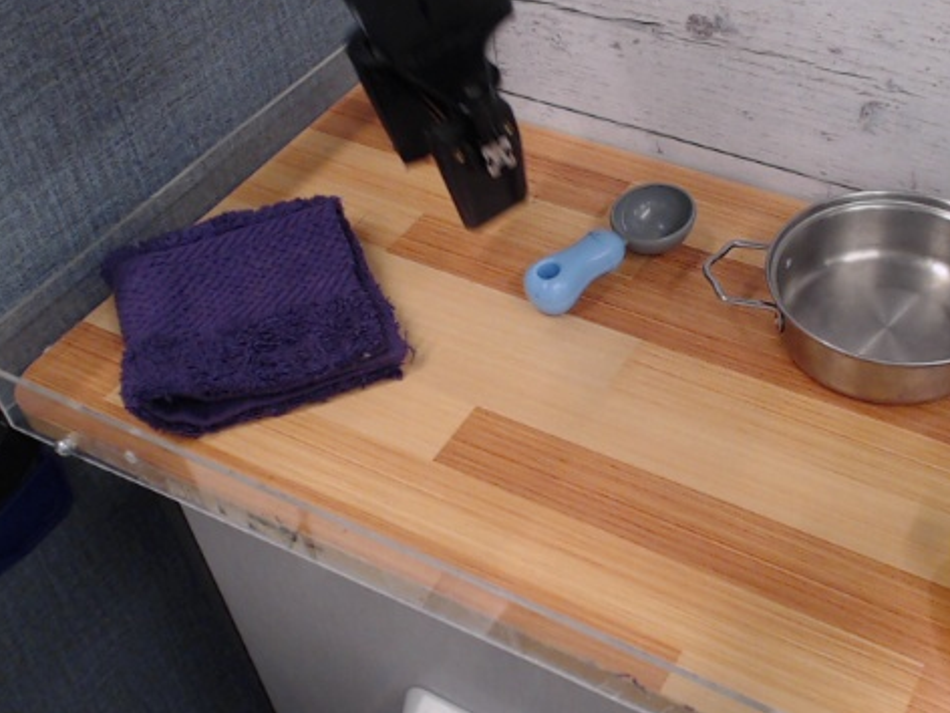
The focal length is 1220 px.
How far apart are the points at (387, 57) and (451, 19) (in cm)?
2.7
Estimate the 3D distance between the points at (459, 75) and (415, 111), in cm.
7.8
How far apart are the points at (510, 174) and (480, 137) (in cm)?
3.7
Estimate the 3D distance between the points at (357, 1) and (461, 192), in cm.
7.3
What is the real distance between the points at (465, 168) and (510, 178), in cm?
3.0
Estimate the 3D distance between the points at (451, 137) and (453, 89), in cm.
1.7
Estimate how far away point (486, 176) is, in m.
0.45
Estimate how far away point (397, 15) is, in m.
0.41
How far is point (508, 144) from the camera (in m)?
0.42
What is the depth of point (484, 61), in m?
0.41
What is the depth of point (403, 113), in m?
0.48
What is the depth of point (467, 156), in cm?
42.3
